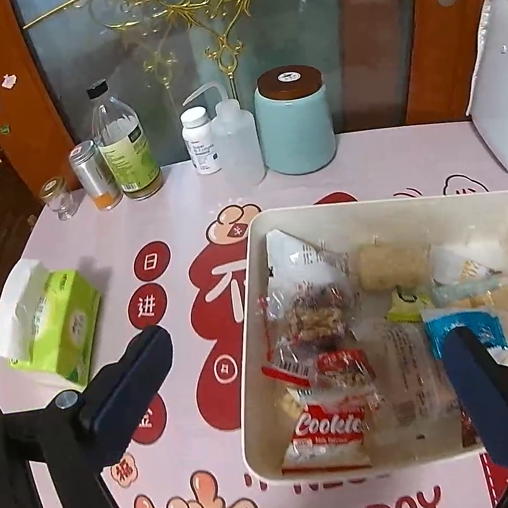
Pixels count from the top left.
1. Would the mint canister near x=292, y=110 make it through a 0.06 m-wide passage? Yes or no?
no
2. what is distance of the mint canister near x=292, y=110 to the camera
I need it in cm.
The mint canister near x=292, y=110 lies at roughly 40.6 cm from the camera.
